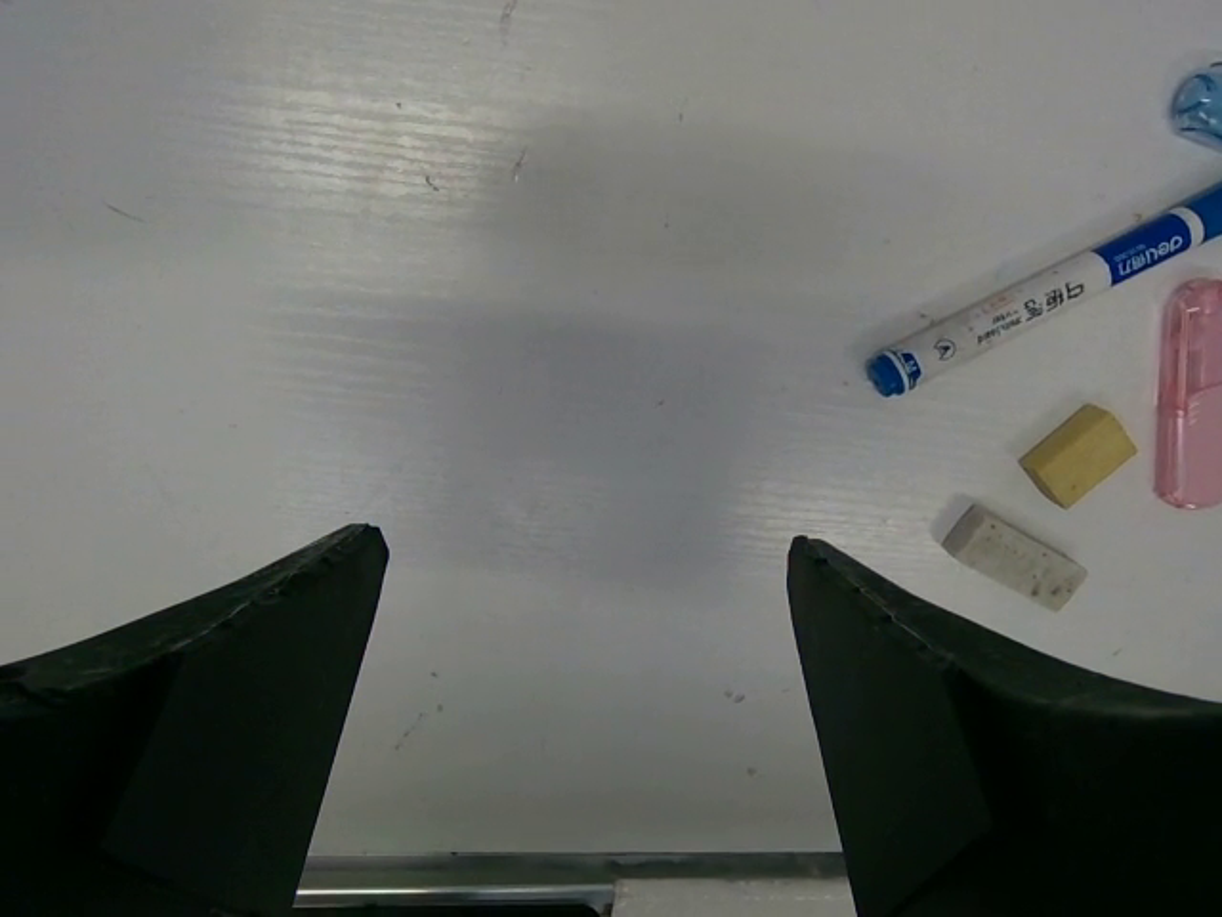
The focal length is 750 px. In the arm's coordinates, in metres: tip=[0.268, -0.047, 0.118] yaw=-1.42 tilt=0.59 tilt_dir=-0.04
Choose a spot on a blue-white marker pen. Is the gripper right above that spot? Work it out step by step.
Blue-white marker pen: at (902, 367)
Going straight down, the gripper lands at: (554, 419)
Gap right in the image ≈ 0.113 m
Gap up in the image ≈ 0.018 m
Image right, in the arm's axes = (cos(yaw), sin(yaw)) = (cos(-1.42), sin(-1.42)) = (0.150, -0.989)
Image up, in the arm's axes = (-sin(yaw), cos(yaw)) = (0.989, 0.150)
Move = gap right · image right + gap up · image up = 0.113 · (0.150, -0.989) + 0.018 · (0.989, 0.150) = (0.035, -0.109) m
Target = tip + move = (0.268, -0.047) + (0.035, -0.109) = (0.303, -0.156) m
Distance to move = √(0.035² + (-0.109)²) = 0.114 m
Lined up (within 0.02 m)? 0.114 ≥ 0.02, so no
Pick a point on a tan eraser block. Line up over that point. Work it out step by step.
Tan eraser block: at (1089, 447)
Going straight down, the gripper lands at: (554, 419)
Gap right in the image ≈ 0.188 m
Gap up in the image ≈ -0.011 m
Image right, in the arm's axes = (cos(yaw), sin(yaw)) = (cos(-1.42), sin(-1.42)) = (0.150, -0.989)
Image up, in the arm's axes = (-sin(yaw), cos(yaw)) = (0.989, 0.150)
Move = gap right · image right + gap up · image up = 0.188 · (0.150, -0.989) + (-0.011) · (0.989, 0.150) = (0.017, -0.188) m
Target = tip + move = (0.268, -0.047) + (0.017, -0.188) = (0.285, -0.235) m
Distance to move = √(0.017² + (-0.188)²) = 0.189 m
Lined up already (within 0.02 m)? 0.189 ≥ 0.02, so no
